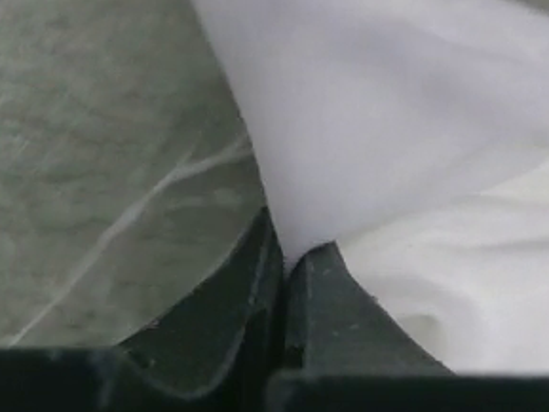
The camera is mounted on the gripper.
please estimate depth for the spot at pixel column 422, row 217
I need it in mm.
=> 212 mm
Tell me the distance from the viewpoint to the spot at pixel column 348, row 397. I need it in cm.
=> 3.4 cm
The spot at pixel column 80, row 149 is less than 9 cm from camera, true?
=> no
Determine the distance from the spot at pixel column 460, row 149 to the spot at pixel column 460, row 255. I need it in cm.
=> 3.2 cm
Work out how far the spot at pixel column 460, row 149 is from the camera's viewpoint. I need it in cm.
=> 21.0 cm
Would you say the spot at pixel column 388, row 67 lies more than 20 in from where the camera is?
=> no
